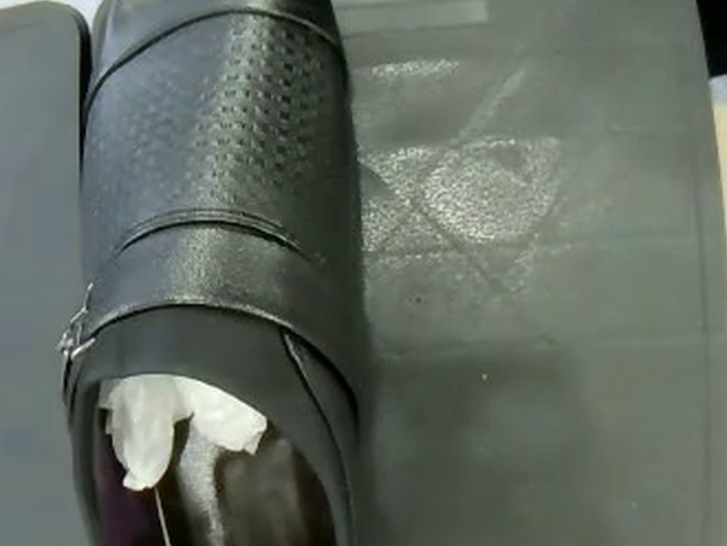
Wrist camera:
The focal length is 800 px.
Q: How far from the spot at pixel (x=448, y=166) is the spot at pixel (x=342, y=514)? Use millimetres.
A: 130 mm.
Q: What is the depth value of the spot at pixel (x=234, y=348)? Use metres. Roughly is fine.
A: 0.17 m.
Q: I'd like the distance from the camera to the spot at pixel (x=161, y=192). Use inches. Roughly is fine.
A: 8 in.
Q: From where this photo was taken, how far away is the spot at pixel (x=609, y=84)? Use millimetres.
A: 258 mm.
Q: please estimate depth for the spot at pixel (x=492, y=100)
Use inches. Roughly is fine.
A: 10 in.
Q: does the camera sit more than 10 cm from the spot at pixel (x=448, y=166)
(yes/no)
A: Yes.
